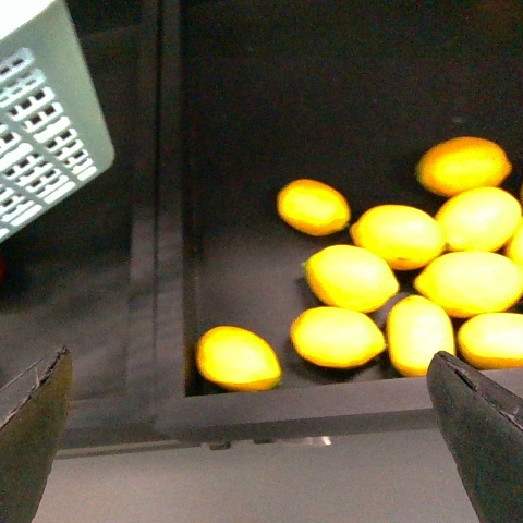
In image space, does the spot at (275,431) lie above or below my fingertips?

below

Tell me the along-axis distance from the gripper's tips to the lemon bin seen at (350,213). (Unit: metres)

0.376 metres

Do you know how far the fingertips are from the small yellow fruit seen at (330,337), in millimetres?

304 millimetres

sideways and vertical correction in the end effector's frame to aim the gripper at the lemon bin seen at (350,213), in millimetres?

143 millimetres to the right, then 122 millimetres down

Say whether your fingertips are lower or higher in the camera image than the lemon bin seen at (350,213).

lower

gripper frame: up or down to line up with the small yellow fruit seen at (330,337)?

down

